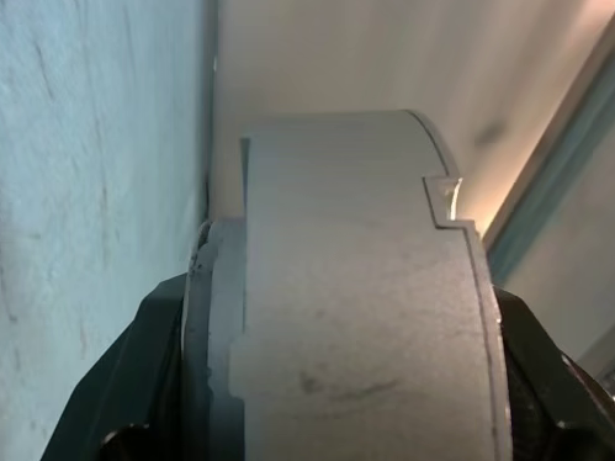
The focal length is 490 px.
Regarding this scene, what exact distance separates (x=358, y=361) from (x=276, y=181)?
0.03 m

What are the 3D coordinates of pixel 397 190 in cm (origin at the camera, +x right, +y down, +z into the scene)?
(1.3, -0.6, 7.3)

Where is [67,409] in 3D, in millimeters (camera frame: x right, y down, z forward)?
(-32, 24, 62)

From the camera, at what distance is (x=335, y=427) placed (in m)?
0.06

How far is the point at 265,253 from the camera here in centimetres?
6.7

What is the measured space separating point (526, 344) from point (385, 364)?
0.02 metres

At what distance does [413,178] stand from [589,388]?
3.7 cm

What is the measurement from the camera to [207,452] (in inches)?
2.57

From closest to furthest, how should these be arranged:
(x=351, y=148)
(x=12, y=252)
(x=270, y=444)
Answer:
(x=270, y=444) → (x=351, y=148) → (x=12, y=252)

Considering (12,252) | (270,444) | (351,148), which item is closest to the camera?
(270,444)

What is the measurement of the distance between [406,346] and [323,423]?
0.047ft

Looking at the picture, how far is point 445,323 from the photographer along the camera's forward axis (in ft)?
0.21

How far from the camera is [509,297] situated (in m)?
0.08

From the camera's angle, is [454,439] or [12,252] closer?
[454,439]

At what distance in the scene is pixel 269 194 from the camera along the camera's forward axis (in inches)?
2.83

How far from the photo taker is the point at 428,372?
62 mm

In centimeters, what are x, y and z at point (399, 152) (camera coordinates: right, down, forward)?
(1.5, -1.2, 7.8)

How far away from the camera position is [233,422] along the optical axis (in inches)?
2.50

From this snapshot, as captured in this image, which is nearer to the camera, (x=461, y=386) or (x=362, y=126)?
(x=461, y=386)

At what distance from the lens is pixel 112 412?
5.9cm

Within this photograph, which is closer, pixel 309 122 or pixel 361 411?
pixel 361 411

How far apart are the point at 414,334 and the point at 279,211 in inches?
0.99
